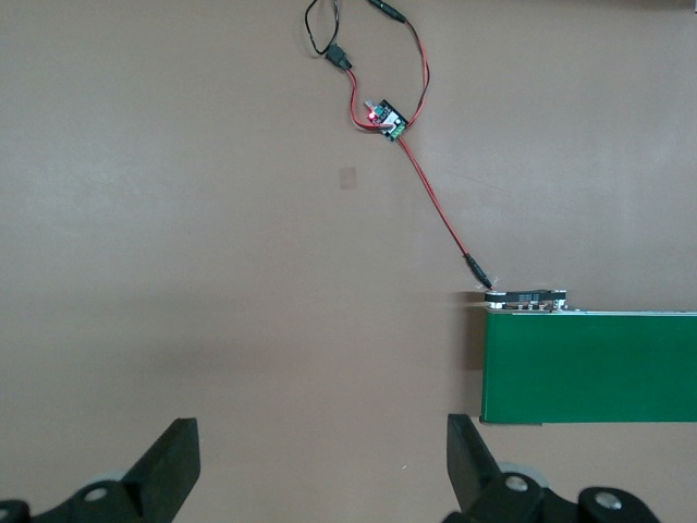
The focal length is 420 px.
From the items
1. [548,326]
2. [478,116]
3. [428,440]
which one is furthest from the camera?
[428,440]

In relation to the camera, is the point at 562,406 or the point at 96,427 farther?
the point at 96,427

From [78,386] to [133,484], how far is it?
60.7cm

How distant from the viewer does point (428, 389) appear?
62.6cm

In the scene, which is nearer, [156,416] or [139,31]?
[139,31]

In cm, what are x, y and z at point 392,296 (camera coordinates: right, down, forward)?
(5.9, 4.4, 61.2)

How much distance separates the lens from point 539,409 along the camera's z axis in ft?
1.84

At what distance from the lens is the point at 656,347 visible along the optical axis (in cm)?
55.8

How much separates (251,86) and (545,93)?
0.41 m

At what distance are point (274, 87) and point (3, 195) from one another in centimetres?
40.3

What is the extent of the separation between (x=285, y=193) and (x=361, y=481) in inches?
17.41

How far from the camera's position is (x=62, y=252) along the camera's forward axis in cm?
58.8

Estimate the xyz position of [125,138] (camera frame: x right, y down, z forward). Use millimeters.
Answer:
(-312, -176, 578)

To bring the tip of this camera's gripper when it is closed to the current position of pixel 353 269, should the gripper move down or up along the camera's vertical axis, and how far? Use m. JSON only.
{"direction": "up", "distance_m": 0.058}

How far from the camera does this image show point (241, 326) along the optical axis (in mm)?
607

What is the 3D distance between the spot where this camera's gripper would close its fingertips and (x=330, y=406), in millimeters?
482

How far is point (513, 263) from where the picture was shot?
2.010 ft

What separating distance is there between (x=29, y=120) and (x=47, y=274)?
211 mm

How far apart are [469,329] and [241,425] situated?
365 mm

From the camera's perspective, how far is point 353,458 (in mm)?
632

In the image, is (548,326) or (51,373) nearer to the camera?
(548,326)

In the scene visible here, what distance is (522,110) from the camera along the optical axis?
59.3 cm

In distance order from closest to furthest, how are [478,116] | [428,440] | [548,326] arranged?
[548,326]
[478,116]
[428,440]

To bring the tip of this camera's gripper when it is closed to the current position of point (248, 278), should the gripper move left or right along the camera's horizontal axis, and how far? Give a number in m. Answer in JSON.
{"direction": "left", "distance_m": 0.137}

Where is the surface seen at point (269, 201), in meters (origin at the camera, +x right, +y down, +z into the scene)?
(-0.116, -0.092, 0.593)

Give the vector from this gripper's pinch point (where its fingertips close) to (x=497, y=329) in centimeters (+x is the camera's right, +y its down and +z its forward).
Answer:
(20.1, 2.1, 38.8)

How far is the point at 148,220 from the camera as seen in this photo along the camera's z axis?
23.19 inches
